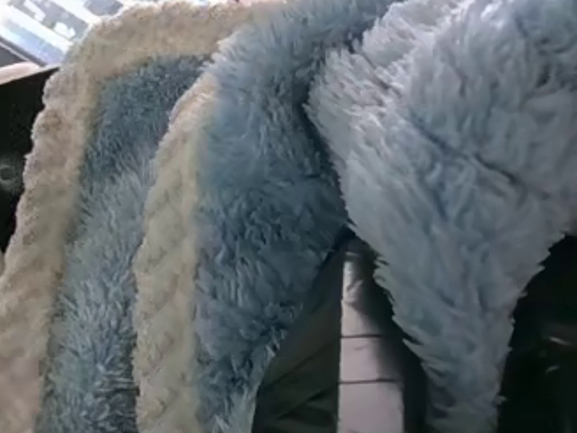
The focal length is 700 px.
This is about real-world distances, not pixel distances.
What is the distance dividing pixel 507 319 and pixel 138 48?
0.09m

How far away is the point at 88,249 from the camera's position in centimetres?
12.4

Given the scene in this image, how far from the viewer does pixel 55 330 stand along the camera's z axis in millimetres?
121

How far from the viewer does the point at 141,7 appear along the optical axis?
0.12 meters

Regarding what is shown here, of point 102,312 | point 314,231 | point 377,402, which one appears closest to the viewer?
point 377,402

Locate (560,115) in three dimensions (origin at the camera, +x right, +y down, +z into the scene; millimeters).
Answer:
(24, -9, 60)

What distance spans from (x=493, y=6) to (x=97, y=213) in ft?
0.28

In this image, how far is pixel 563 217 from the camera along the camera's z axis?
0.06 meters

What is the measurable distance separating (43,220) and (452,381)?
0.298ft

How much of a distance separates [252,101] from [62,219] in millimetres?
56

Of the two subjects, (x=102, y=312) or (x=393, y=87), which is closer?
(x=393, y=87)

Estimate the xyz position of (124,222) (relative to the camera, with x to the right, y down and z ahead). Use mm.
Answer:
(-28, 1, 121)

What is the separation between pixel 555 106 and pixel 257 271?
0.138ft

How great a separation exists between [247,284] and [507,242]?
3.7 centimetres

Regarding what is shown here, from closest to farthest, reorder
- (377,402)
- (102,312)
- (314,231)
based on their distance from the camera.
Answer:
(377,402)
(314,231)
(102,312)

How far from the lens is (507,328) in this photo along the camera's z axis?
0.200 feet

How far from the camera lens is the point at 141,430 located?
99 millimetres

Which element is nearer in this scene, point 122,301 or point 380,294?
point 380,294

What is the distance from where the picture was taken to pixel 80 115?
0.430 ft

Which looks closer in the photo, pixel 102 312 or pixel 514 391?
pixel 514 391

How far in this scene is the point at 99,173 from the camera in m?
0.13

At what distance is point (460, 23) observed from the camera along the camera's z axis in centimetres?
6.2

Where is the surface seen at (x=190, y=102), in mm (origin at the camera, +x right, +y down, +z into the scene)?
(-13, -16, 97)
